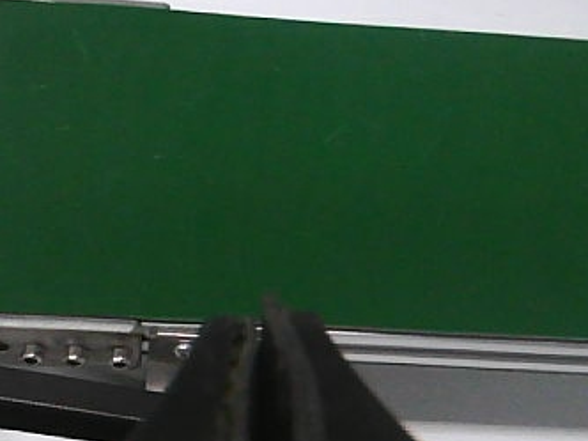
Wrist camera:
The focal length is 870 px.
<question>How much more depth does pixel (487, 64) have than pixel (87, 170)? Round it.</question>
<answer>6 centimetres</answer>
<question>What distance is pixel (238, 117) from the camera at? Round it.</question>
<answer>34 centimetres</answer>
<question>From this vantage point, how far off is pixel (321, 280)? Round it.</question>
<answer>30 centimetres</answer>
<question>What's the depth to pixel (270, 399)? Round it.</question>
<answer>11 centimetres</answer>
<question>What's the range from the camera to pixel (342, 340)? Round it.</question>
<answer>30 centimetres</answer>
